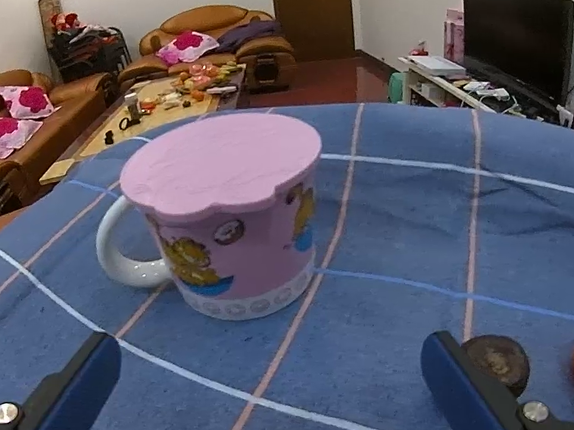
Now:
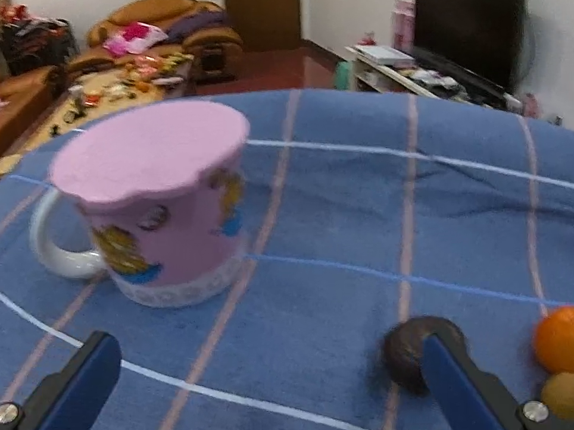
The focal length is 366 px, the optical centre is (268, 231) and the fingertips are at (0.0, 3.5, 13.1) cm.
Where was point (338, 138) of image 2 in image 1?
[404, 153]
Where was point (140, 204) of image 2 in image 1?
[217, 217]
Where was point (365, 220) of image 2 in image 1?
[431, 237]
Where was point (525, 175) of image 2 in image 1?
out of view
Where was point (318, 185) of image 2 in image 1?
[385, 201]
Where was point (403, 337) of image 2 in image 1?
[470, 355]
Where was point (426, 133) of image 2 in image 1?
[490, 150]
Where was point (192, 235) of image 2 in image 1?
[266, 249]
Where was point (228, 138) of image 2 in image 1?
[305, 153]
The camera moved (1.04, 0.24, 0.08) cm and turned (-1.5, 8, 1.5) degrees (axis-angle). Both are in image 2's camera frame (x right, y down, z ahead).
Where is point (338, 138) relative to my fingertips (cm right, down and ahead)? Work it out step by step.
Same point in image 1: (404, 153)
Lens distortion: small
Without the rotation = (404, 153) rotated by (1.5, -8, -1.5) degrees = (347, 143)
Parallax in x = 347 - 338 = 9 px, too small to triangulate
Depth: about 24.8 cm
Right of the camera: about 4.9 cm
Down from the camera: about -6.5 cm
Offset = (right, down, depth) - fingertips = (4.9, -6.5, 24.8) - (0.0, 3.5, 13.1) = (4.9, -10.0, 11.7) cm
Would the fingertips close on that exact spot? no
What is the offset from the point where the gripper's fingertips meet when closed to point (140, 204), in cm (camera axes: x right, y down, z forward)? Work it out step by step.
Same point in image 1: (217, 217)
Lens distortion: too large to triangulate
Depth: about 14.4 cm
Right of the camera: about -5.3 cm
Down from the camera: about -1.1 cm
Offset = (right, down, depth) - fingertips = (-5.3, -1.1, 14.4) - (0.0, 3.5, 13.1) = (-5.3, -4.6, 1.3) cm
Would the fingertips close on that exact spot? no
